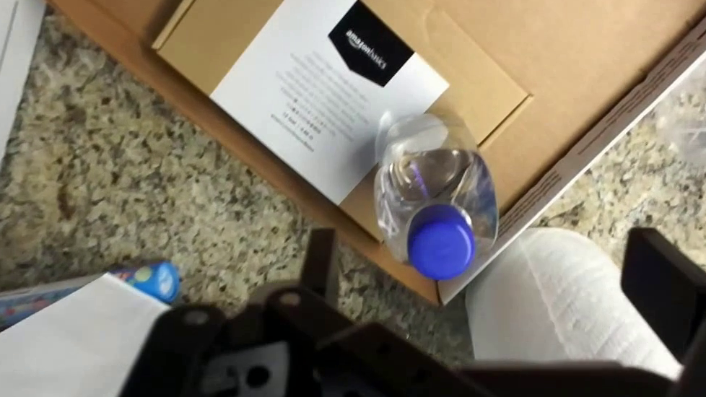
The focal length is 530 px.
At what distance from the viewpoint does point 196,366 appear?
95 millimetres

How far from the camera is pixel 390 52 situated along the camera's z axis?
37.8 cm

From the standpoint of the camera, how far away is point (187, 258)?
0.483 meters

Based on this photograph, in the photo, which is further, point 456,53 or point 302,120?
point 302,120

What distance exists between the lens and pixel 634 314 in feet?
1.044

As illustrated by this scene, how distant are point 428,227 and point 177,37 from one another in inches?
10.27

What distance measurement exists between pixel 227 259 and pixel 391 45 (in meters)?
0.239

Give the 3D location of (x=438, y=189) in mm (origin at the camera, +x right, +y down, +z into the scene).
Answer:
(43, -5, 266)

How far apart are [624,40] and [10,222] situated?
53.4cm

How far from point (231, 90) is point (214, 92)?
0.52 inches

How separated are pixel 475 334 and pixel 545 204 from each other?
11.6 centimetres

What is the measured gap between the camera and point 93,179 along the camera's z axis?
1.532 feet

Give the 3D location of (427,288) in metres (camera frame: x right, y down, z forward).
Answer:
(0.063, 0.075, 0.440)

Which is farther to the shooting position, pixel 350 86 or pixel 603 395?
pixel 350 86

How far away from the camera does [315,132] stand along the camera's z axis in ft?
1.323

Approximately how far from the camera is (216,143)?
1.461ft

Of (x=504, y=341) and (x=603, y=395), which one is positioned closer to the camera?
(x=603, y=395)

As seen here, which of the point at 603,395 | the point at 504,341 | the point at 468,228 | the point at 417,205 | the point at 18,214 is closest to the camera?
the point at 603,395

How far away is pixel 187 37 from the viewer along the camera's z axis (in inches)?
15.35

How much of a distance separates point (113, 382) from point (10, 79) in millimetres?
246

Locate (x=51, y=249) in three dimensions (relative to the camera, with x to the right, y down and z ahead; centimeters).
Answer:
(-27.0, 4.6, 49.4)

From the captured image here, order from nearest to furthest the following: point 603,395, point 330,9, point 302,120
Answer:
point 603,395, point 330,9, point 302,120

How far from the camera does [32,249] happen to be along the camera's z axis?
1.625 feet
